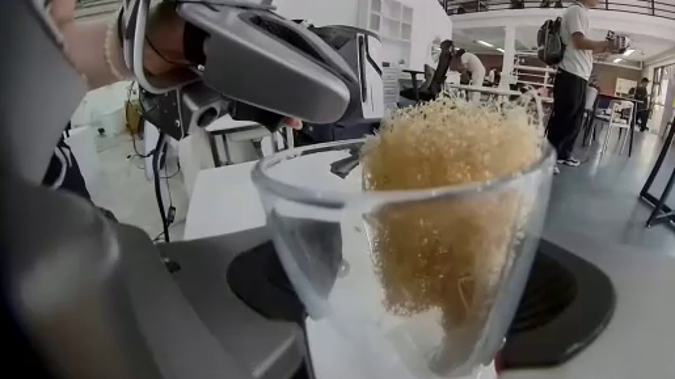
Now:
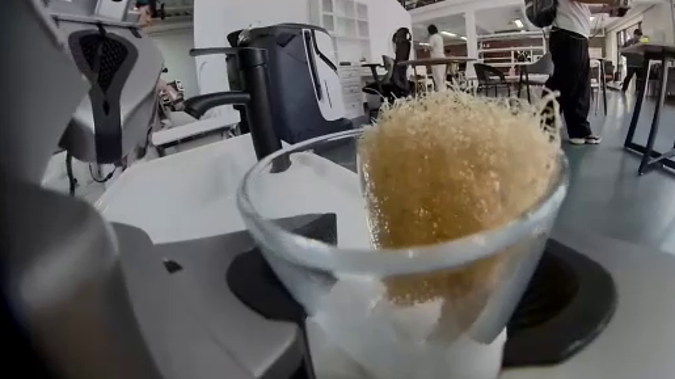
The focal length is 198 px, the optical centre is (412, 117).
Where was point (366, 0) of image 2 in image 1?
[412, 4]
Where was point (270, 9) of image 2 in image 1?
[321, 2]
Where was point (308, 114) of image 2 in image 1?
[352, 113]
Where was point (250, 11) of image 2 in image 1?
[302, 1]
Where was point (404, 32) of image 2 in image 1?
[447, 44]
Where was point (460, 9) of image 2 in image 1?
[501, 22]
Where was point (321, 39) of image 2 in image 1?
[373, 45]
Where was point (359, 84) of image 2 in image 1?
[396, 86]
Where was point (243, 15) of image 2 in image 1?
[294, 4]
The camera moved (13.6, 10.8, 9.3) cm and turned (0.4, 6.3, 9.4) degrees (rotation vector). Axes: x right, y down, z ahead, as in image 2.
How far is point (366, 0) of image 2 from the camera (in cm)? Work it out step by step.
Match in image 1: (412, 4)
Lens distortion: too large to triangulate
Estimated depth ≈ 327.3 cm
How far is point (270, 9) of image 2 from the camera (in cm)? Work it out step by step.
Match in image 1: (321, 2)
Lens distortion: too large to triangulate
Estimated depth ≈ 200.5 cm
